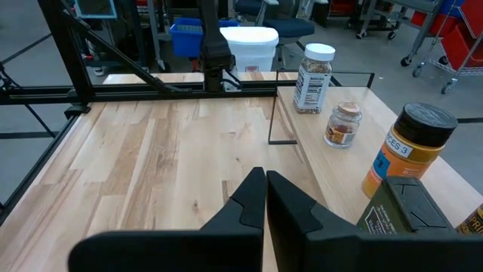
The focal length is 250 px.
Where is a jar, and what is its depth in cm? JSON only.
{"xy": [315, 67], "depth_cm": 37.4}
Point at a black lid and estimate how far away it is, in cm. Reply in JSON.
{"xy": [426, 124], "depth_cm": 21.3}
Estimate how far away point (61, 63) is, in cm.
272.4
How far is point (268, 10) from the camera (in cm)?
257.0
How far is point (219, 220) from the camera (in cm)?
6.3
